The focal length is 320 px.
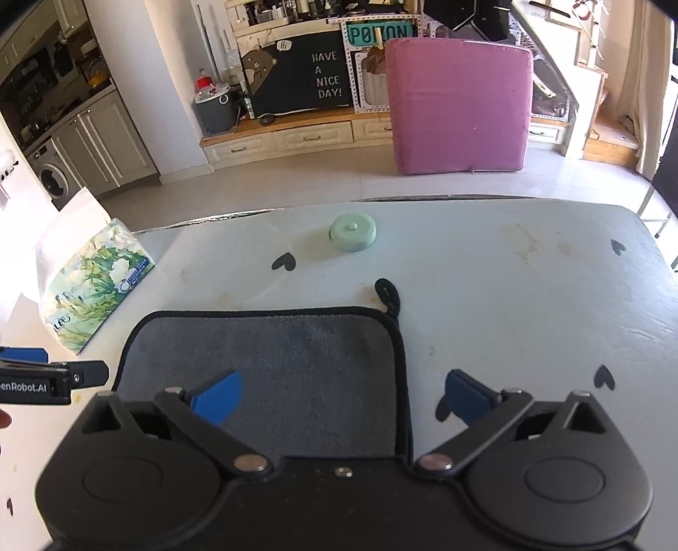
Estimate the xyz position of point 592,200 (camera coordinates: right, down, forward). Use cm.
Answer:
(143.3, -54.6, 136.0)

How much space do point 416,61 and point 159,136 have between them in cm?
164.4

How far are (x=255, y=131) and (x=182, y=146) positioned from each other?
1.781ft

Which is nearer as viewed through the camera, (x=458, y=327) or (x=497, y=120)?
(x=458, y=327)

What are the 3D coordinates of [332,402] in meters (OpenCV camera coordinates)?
(-0.011, 0.083, 0.231)

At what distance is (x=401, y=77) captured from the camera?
1.176 m

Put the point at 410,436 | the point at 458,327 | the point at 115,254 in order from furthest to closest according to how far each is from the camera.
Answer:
the point at 115,254, the point at 458,327, the point at 410,436

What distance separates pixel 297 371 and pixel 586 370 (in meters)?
0.261

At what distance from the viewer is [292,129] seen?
5.431 feet

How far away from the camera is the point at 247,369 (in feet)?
0.852

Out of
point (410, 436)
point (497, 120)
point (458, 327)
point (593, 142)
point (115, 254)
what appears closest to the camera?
point (410, 436)

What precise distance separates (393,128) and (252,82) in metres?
0.883

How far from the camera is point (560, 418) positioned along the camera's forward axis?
0.064 m

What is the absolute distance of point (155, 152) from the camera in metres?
1.737

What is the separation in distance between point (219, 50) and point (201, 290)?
217.1 centimetres

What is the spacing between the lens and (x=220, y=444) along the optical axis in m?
0.060

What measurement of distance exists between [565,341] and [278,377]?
10.33 inches

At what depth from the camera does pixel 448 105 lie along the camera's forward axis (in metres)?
1.255

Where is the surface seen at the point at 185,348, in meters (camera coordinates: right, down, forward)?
(-0.157, 0.054, 0.279)

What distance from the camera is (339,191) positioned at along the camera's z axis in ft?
5.139

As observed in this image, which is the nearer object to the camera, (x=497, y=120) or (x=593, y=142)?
(x=497, y=120)

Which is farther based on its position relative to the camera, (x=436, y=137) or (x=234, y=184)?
(x=234, y=184)

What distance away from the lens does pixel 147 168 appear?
6.094ft
